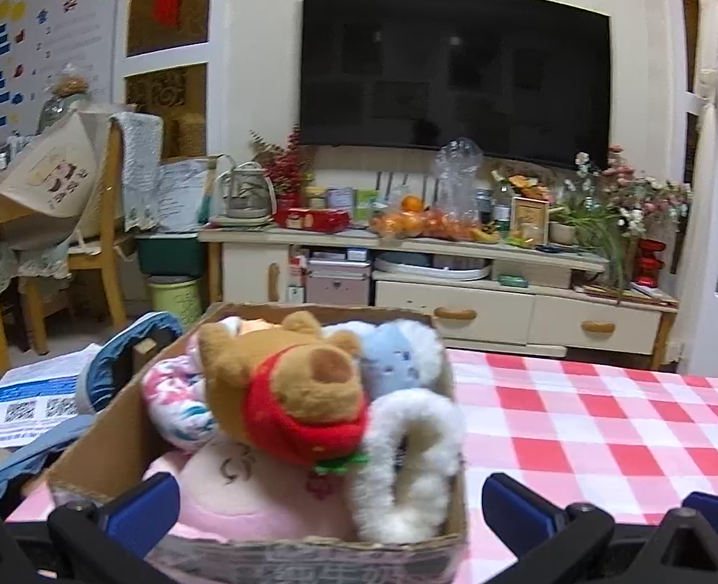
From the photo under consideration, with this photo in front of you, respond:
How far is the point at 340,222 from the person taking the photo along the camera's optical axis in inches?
58.29

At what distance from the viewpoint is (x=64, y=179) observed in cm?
123.8

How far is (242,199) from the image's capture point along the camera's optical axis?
1601mm

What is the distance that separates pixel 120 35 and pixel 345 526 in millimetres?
2123

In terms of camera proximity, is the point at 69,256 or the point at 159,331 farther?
the point at 69,256

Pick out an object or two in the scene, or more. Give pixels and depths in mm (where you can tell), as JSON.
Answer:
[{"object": "floral plush", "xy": [176, 394], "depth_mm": 272}, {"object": "printed sheet", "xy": [29, 405], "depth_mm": 551}, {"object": "pale blue plush", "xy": [398, 360], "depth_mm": 253}, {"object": "red scarf", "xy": [266, 419], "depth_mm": 195}, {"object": "cardboard box", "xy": [298, 567], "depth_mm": 159}, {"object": "white fluffy ring", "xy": [407, 473]}]

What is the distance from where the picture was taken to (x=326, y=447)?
19.1cm

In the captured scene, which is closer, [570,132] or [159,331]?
[159,331]

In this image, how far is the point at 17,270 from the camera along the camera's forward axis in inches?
53.03

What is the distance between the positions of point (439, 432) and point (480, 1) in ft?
5.673

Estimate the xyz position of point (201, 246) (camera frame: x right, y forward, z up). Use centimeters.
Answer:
(-55.1, 158.2, 17.3)

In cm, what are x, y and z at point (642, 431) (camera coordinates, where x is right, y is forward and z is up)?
(31.5, 42.7, -13.9)

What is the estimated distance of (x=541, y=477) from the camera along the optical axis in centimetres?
35.2

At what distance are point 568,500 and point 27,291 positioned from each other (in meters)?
1.808

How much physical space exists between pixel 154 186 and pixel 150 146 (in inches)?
6.03

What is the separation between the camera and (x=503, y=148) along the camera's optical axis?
62.19 inches

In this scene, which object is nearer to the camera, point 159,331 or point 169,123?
point 159,331

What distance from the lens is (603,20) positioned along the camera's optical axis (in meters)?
1.386
